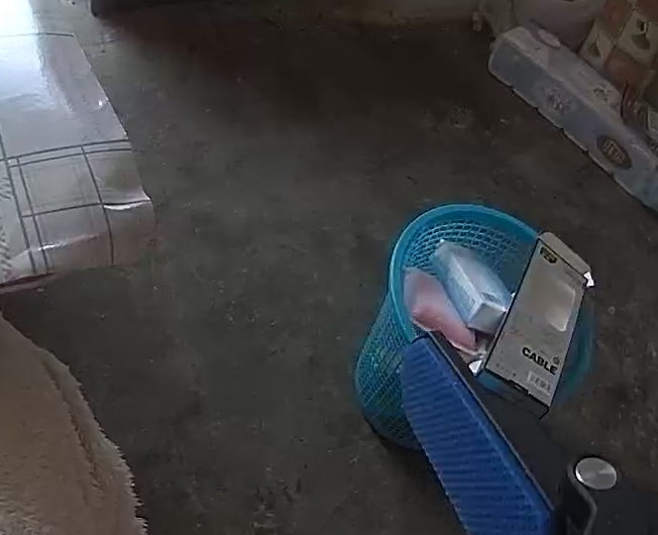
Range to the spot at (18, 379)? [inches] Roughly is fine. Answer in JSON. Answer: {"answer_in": 10}
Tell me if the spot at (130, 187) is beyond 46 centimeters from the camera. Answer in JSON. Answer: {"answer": false}
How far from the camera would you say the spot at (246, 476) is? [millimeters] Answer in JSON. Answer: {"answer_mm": 679}
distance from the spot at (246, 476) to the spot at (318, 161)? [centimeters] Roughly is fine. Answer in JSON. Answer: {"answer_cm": 52}
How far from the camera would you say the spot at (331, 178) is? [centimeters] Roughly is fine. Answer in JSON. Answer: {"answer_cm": 99}
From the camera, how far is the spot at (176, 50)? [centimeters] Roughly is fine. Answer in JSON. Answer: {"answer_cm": 107}
